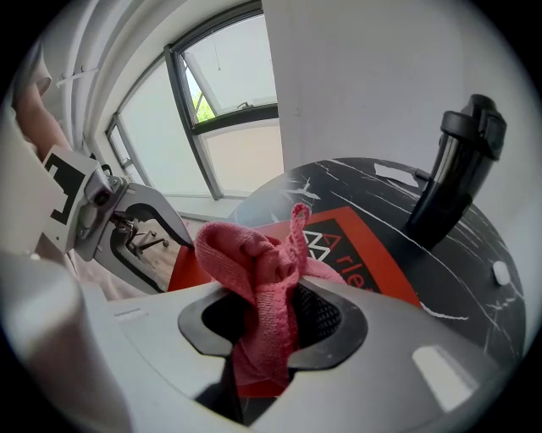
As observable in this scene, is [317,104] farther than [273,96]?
No

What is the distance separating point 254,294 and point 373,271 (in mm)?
111

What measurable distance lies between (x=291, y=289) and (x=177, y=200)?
2.098 metres

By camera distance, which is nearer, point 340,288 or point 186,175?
point 340,288

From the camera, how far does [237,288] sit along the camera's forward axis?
66mm

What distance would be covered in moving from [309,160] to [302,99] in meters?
0.307

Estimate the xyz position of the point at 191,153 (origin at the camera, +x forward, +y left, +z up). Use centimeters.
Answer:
(117.1, 86.5, 65.1)

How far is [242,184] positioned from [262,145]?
48.4 cm

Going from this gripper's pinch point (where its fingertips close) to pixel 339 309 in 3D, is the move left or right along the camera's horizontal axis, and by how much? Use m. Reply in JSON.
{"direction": "right", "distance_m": 0.038}

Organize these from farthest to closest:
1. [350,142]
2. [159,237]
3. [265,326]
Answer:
[159,237] > [350,142] > [265,326]

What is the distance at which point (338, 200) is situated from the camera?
0.761ft

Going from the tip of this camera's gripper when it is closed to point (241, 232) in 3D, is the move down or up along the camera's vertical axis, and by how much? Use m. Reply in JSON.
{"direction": "up", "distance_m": 0.042}

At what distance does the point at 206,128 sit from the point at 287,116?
2.637 feet

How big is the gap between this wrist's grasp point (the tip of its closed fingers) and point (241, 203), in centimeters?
19.0

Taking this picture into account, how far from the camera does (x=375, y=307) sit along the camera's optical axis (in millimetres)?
41

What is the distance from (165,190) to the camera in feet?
5.951

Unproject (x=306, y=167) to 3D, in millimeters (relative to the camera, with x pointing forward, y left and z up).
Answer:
(365, -105, 141)

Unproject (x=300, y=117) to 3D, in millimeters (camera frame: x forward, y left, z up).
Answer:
(515, -133, 459)

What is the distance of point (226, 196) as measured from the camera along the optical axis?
145.0cm

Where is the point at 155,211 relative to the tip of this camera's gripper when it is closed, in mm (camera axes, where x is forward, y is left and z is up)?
(13, 131, 56)

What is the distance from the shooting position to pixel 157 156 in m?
1.351

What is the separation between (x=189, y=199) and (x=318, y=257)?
191.3cm

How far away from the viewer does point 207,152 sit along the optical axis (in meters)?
1.133

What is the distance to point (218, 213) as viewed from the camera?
128.2 cm

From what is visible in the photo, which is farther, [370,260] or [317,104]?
[317,104]

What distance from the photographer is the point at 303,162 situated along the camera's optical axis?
67.2 cm

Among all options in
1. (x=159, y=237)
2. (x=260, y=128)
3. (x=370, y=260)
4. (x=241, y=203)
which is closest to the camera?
(x=370, y=260)
